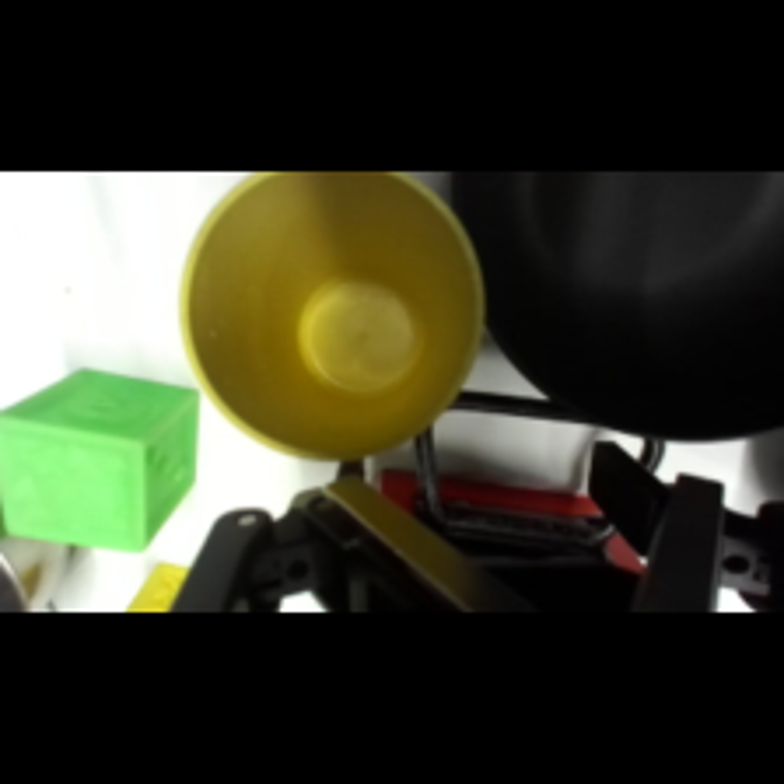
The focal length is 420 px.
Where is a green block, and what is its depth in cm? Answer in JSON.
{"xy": [103, 460], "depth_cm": 16.7}
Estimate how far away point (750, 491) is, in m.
0.233
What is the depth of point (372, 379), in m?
0.200
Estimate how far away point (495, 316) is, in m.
0.155
